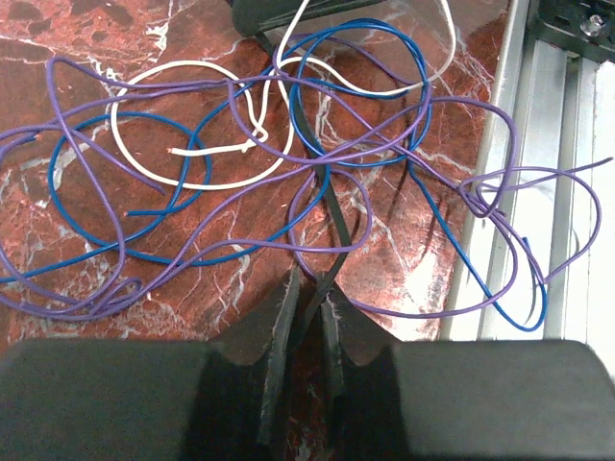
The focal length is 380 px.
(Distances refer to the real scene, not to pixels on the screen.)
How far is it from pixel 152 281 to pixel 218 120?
8.3 cm

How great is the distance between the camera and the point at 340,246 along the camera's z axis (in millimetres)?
162

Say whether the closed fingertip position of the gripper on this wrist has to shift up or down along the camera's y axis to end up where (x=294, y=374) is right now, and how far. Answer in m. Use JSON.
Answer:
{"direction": "down", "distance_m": 0.035}

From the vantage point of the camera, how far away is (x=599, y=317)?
165mm

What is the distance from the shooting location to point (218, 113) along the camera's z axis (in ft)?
0.590

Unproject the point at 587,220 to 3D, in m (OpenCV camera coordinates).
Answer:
(0.139, -0.006, 0.186)

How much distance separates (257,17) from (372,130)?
82 millimetres

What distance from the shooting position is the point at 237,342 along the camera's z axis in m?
0.079

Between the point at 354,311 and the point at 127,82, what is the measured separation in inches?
6.21

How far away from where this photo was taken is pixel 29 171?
15.4 centimetres

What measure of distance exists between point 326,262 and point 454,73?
141 mm

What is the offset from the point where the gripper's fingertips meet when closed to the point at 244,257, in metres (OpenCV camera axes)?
(-0.020, -0.007, 0.004)

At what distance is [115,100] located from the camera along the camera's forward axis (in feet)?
0.544

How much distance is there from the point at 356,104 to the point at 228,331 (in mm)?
146

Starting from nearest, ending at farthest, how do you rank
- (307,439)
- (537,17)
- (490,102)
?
(307,439)
(490,102)
(537,17)

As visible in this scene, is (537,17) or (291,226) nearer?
(291,226)

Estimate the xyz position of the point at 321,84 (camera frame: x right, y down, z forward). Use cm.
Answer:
(0.7, -7.6, 19.5)

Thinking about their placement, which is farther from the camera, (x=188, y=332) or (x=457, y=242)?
(x=457, y=242)

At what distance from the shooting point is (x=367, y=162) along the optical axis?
182mm

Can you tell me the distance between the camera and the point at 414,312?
156 mm

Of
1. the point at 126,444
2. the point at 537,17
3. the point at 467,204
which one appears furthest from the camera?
the point at 537,17

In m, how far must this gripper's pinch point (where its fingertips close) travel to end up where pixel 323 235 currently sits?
0.025

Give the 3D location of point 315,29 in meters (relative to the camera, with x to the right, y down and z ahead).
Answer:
(0.004, -0.115, 0.212)

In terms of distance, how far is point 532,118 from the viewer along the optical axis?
0.687 feet

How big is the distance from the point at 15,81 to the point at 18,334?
0.383 feet

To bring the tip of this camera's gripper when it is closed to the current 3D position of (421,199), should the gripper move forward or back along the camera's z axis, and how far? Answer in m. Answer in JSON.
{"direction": "forward", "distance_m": 0.028}

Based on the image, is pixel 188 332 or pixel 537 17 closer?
pixel 188 332
